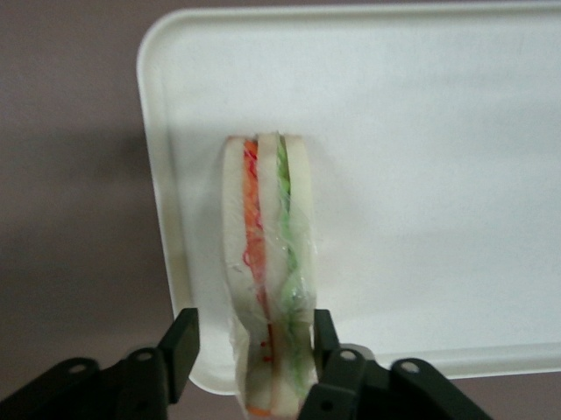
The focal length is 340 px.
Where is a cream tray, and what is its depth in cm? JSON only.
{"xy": [422, 176], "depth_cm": 22.8}
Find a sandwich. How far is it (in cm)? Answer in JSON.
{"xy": [267, 219], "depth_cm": 15.4}
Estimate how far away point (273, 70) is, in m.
0.204
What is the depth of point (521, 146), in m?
0.226
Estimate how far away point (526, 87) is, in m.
0.215
